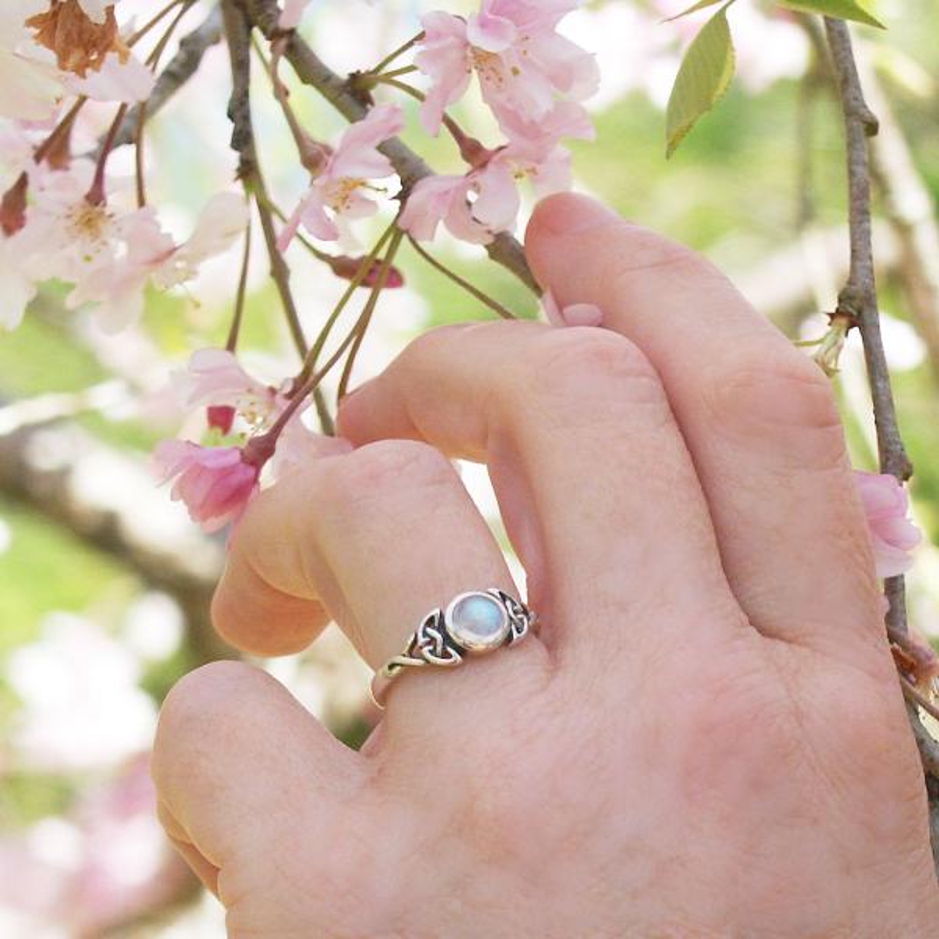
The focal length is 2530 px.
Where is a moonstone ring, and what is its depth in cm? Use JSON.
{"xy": [459, 634], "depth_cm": 29.1}
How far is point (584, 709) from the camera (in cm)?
28.9
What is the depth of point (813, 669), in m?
0.299
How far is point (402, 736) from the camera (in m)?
0.294
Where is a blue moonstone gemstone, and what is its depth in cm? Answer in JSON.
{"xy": [478, 622], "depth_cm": 29.2}
